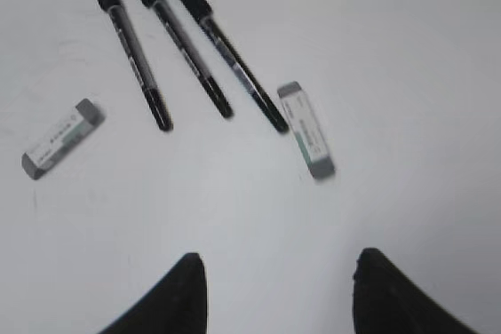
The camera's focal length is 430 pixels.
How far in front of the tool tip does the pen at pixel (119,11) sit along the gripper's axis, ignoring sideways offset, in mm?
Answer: about 210 mm
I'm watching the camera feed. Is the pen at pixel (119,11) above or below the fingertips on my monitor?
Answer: above
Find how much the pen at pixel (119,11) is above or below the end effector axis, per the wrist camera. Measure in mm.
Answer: up by 64 mm
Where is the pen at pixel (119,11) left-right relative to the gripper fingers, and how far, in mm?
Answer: left by 100 mm
